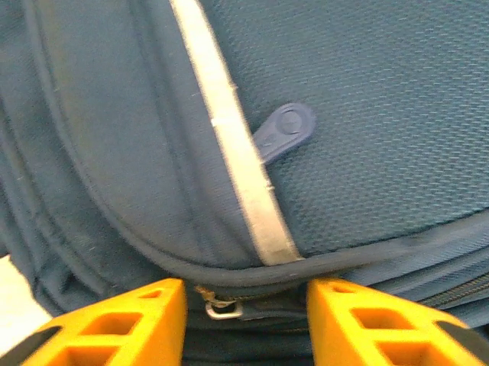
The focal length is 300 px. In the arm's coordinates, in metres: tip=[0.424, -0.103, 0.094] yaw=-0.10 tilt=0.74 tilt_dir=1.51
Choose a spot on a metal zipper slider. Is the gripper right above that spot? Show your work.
Metal zipper slider: pixel (223, 309)
Going straight down, the gripper lands at: (243, 289)
Error right in the picture ≈ -0.007 m
Error up in the picture ≈ -0.006 m
Picture right, in the arm's axes = (cos(yaw), sin(yaw)) = (cos(-0.10), sin(-0.10)) = (0.995, -0.100)
Picture up, in the arm's axes = (-sin(yaw), cos(yaw)) = (0.100, 0.995)
Move = error right * picture right + error up * picture up = -0.007 * (0.995, -0.100) + (-0.006) * (0.100, 0.995) = (-0.008, -0.005) m
Target = tip + move = (0.424, -0.103) + (-0.008, -0.005) = (0.416, -0.108) m
Distance to move = sqrt((-0.008)^2 + (-0.005)^2) = 0.009 m
Lined up (within 0.02 m)? 0.009 < 0.02, so yes
